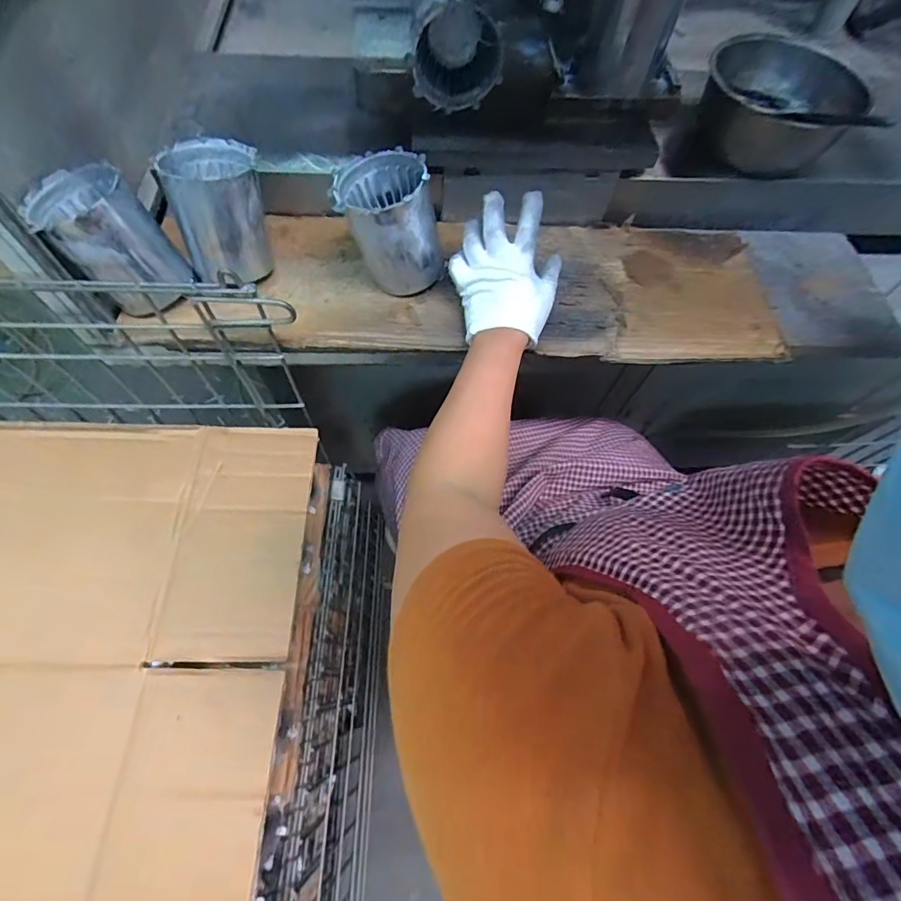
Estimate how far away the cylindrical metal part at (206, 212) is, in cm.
51.4
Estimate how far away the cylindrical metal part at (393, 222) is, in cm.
51.7
